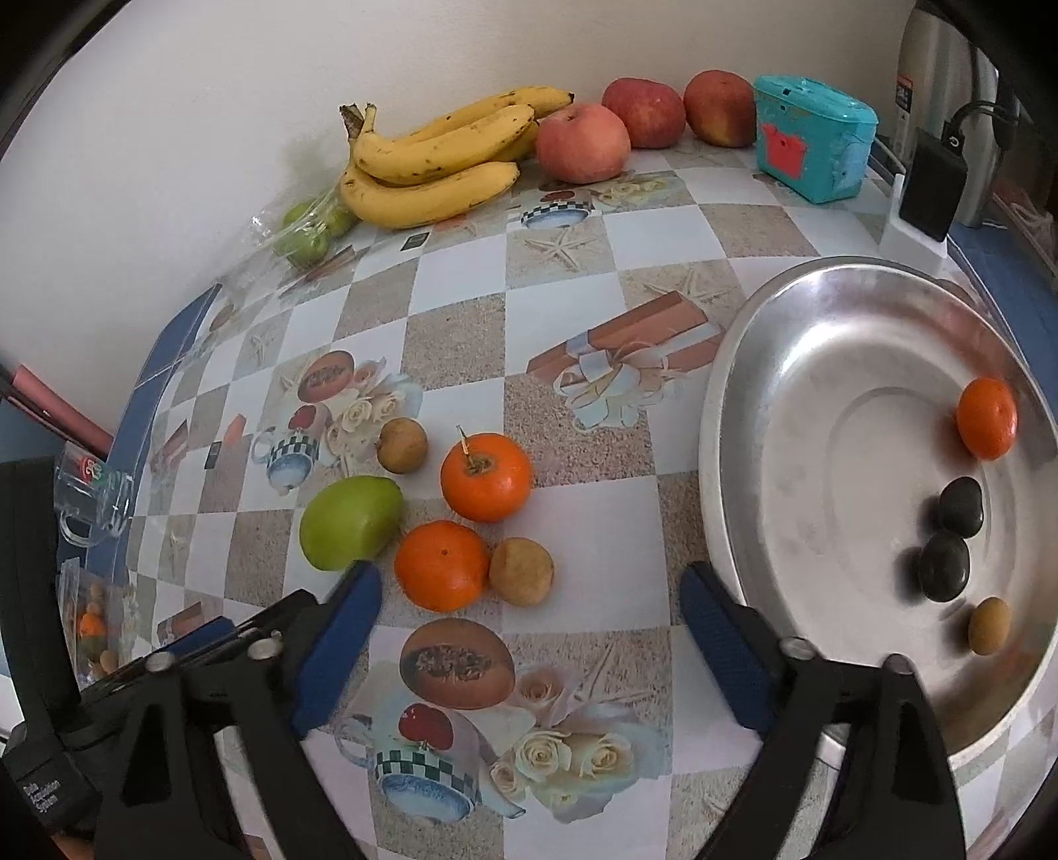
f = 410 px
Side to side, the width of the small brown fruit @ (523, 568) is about 2.4 cm.
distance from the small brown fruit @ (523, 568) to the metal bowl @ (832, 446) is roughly 14.1 cm
